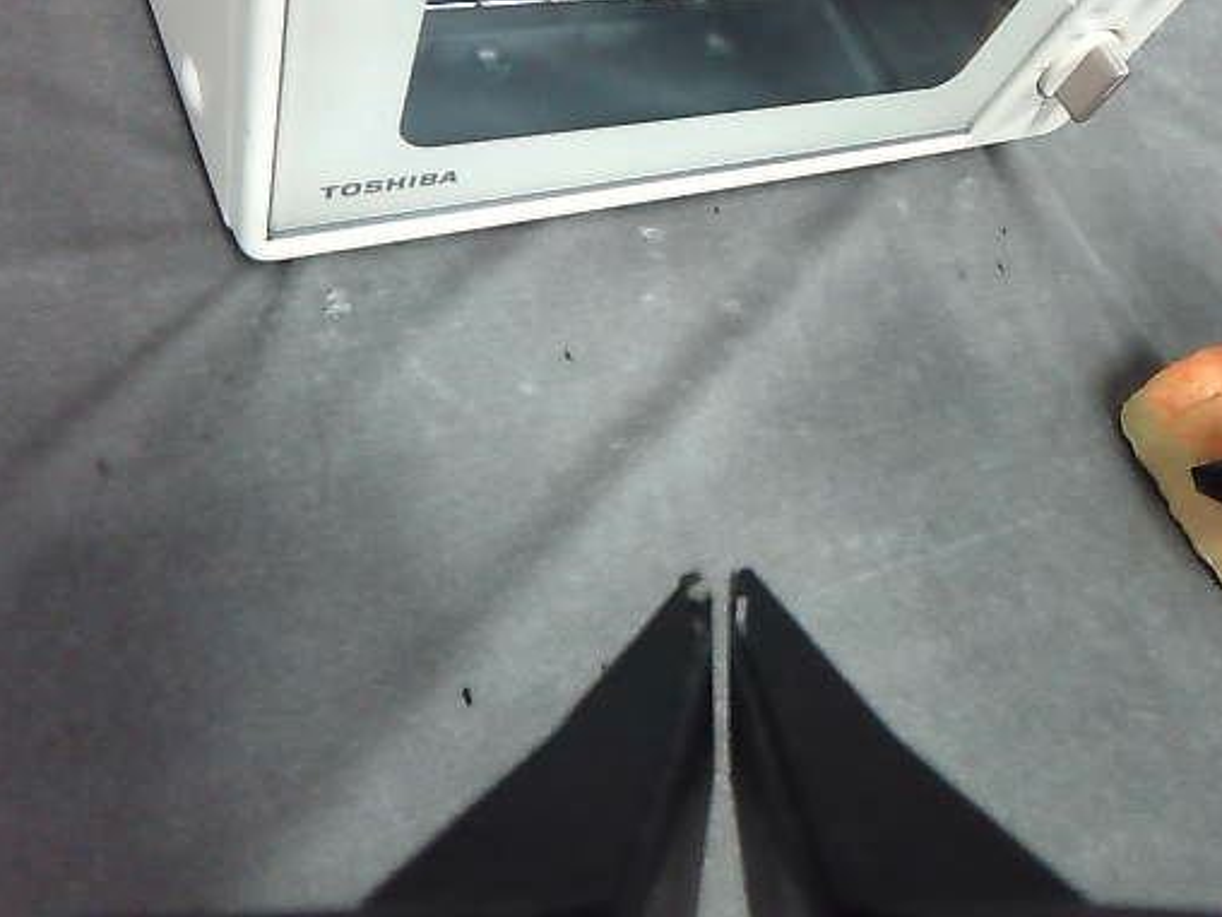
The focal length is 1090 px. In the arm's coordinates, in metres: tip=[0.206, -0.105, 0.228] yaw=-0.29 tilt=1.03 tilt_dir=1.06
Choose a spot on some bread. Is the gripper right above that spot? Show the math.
Bread: pixel (1199, 412)
Spot straight below the gripper: (464, 888)
Error right in the image ≈ 0.263 m
Error up in the image ≈ 0.180 m
Image right, in the arm's axes = (cos(yaw), sin(yaw)) = (cos(-0.29), sin(-0.29)) = (0.958, -0.286)
Image up, in the arm's axes = (-sin(yaw), cos(yaw)) = (0.286, 0.958)
Move = error right · image right + error up · image up = 0.263 · (0.958, -0.286) + 0.180 · (0.286, 0.958) = (0.303, 0.097) m
New position = tip + move = (0.206, -0.105) + (0.303, 0.097) = (0.509, -0.008) m
Length of the move = √(0.303² + 0.097²) = 0.318 m
Lined up (within 0.02 m)? 0.318 ≥ 0.02, so no
